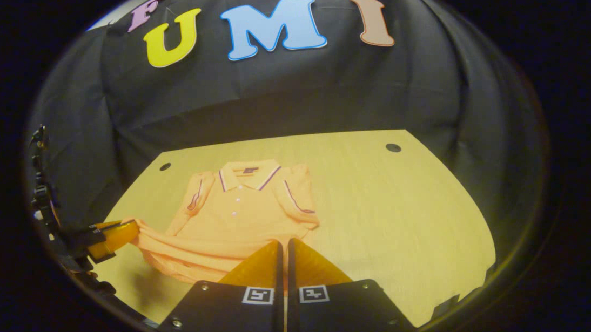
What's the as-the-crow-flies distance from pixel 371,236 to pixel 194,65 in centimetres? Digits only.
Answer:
80.1
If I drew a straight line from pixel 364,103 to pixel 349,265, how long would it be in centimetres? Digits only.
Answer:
57.2
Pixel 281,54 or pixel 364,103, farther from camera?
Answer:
pixel 364,103
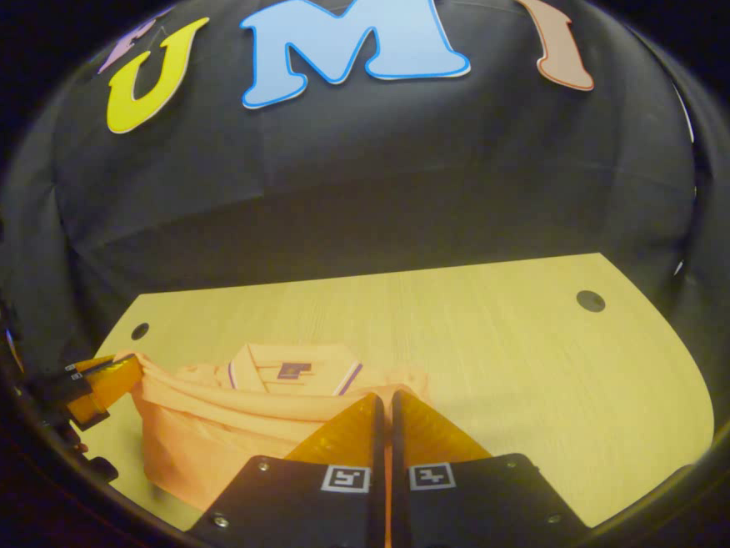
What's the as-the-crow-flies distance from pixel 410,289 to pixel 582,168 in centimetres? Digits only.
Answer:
40.4
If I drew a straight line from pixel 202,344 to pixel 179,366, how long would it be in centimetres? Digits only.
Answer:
5.9
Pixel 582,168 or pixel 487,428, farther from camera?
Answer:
pixel 582,168
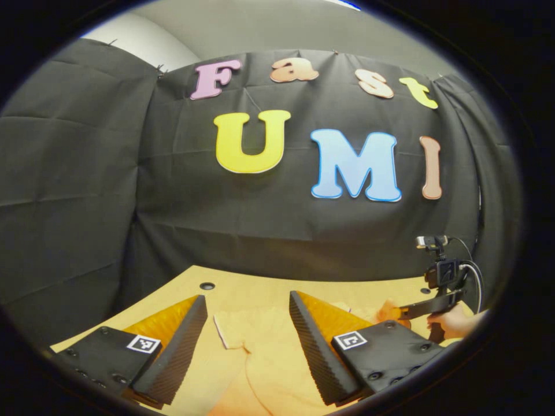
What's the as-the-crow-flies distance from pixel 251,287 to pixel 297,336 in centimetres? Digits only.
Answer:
32.2
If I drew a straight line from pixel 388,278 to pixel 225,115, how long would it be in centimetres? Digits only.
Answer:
125.4
